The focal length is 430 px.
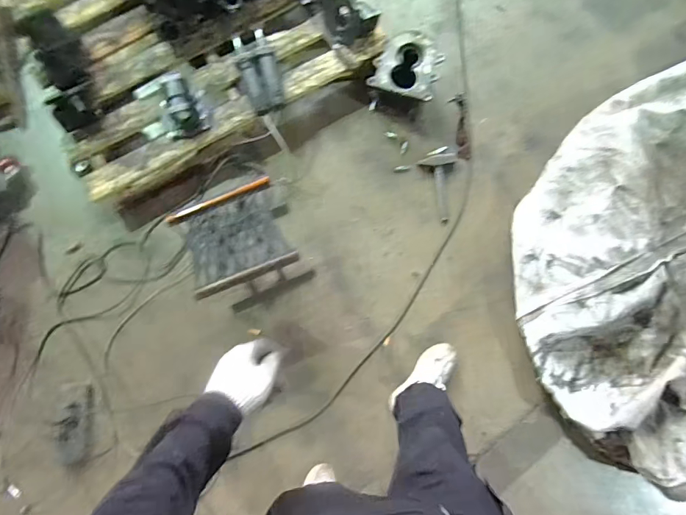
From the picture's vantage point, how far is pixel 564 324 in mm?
1192

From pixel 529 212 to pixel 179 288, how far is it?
44.63 inches

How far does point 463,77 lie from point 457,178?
39.2 centimetres

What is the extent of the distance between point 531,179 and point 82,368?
5.171 feet

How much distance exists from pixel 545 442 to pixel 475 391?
238 millimetres

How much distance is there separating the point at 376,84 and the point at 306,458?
1175mm

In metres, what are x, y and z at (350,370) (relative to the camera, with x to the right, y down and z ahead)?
(0.023, 0.354, 1.347)

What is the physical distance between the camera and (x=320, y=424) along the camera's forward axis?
1.325 metres

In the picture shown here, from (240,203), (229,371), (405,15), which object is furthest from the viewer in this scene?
(405,15)

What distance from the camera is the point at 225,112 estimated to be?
135.9 cm

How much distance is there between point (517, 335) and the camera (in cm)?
134.1

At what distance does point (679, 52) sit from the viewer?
5.300 feet

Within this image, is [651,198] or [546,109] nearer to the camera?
[651,198]

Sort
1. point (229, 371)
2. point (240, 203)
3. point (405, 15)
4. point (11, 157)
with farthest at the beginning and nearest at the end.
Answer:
point (405, 15)
point (11, 157)
point (240, 203)
point (229, 371)

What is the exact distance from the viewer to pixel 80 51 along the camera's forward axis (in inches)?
51.91

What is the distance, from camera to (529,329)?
1288 millimetres

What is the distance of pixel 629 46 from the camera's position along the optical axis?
5.297ft

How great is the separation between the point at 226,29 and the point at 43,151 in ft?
2.359

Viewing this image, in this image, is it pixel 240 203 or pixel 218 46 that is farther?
pixel 218 46

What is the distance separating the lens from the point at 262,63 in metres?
1.346

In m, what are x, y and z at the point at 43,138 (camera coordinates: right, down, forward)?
(-0.980, -0.388, 1.401)

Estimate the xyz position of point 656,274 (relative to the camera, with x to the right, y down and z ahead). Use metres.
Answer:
(0.844, 0.047, 1.155)

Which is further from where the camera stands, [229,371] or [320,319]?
[320,319]
